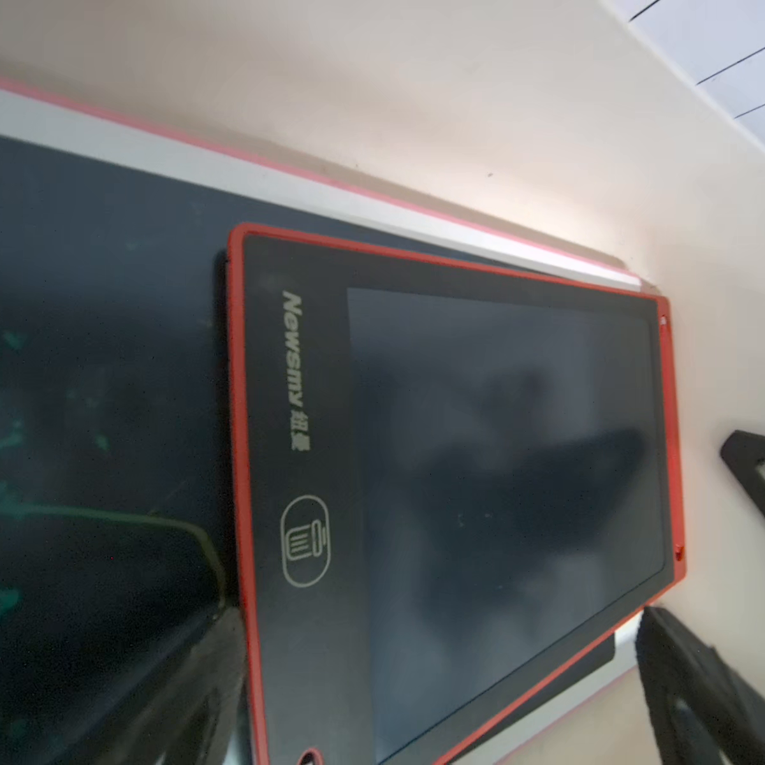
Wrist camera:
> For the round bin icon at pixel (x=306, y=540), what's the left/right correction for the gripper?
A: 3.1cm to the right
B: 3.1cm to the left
B: 3.1cm to the left
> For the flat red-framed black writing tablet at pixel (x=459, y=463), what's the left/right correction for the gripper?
1.0cm to the right.
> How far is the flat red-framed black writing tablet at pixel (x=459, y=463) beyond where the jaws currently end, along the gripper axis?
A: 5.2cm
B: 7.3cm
A: 5.2cm
